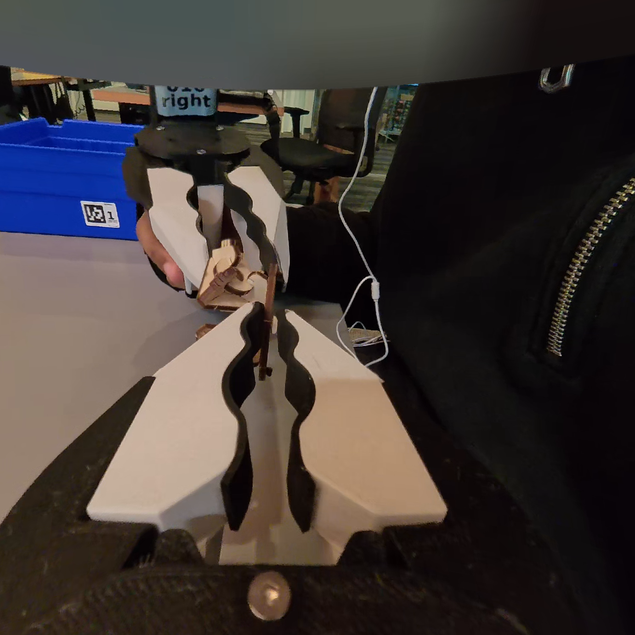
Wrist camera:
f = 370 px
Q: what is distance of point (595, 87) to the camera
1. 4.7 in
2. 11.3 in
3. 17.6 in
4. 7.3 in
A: 4.
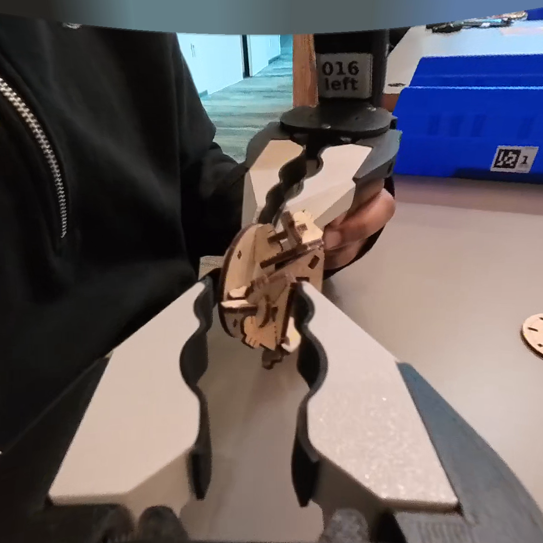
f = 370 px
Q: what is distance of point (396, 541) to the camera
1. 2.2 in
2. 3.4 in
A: 1.
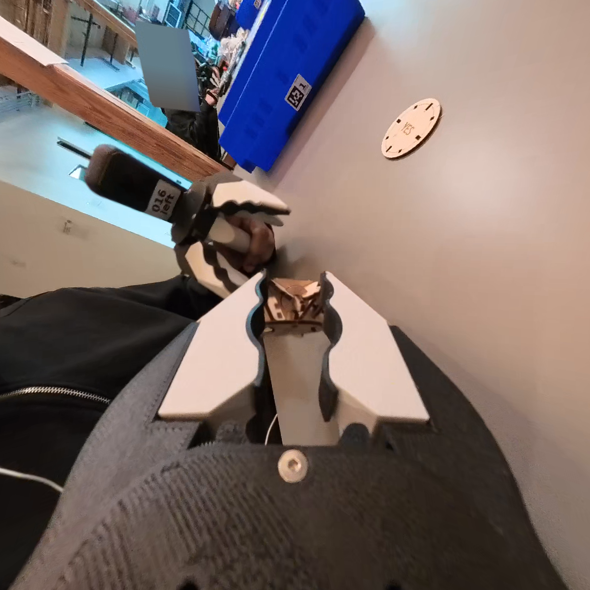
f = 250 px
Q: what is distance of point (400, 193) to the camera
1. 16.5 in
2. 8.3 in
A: 2.
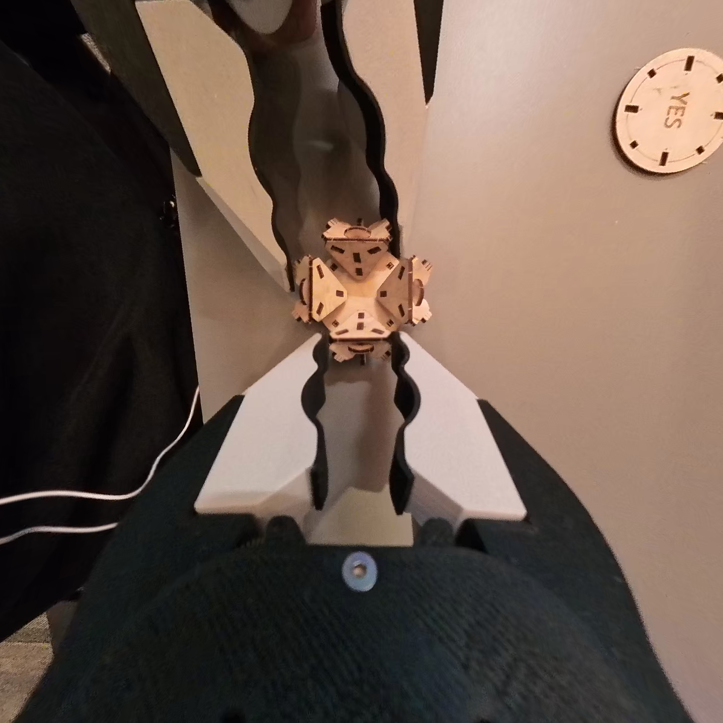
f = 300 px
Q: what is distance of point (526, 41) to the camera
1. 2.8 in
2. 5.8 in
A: 2.
